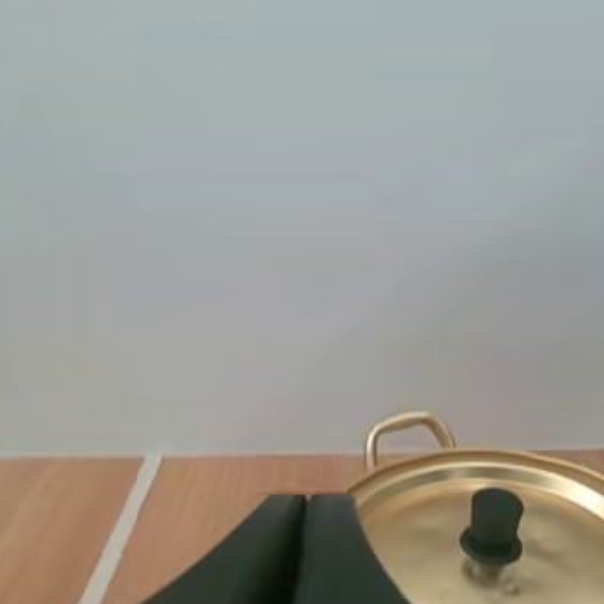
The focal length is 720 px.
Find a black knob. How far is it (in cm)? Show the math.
Position in the image: (491, 541)
Edges: (490, 564), (493, 488)
Size in the image = √((493 − 490)² + (564 − 488)²) = 76 px
Actual size ≈ 3.3 cm
Distance from the camera = focal length × actual size ÷ size in the image = 720 × 3.3 ÷ 76 = 31.3 cm
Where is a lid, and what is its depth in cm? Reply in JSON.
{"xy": [549, 573], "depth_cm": 31.1}
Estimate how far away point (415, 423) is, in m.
0.41
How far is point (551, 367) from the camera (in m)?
0.52
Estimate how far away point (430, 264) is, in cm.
47.9
